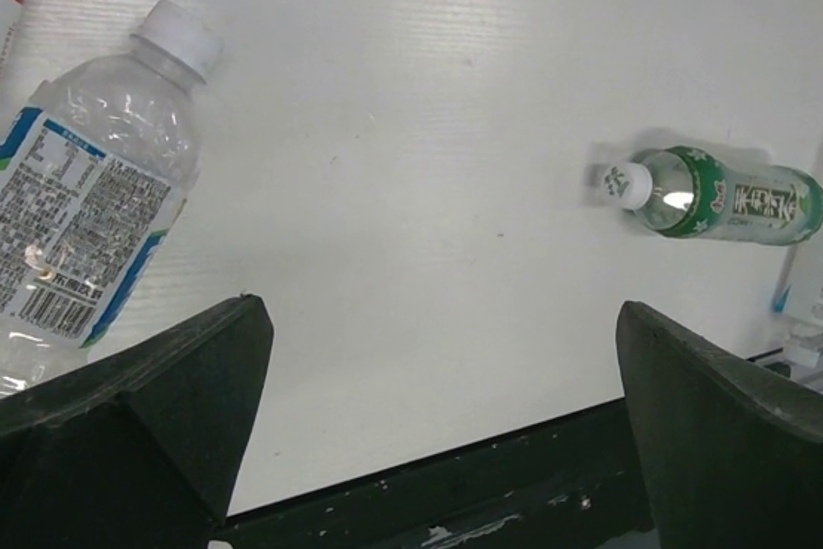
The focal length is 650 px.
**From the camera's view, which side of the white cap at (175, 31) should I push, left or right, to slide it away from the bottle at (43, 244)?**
Left.

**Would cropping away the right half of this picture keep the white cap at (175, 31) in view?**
Yes.

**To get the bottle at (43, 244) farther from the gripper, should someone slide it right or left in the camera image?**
Left.

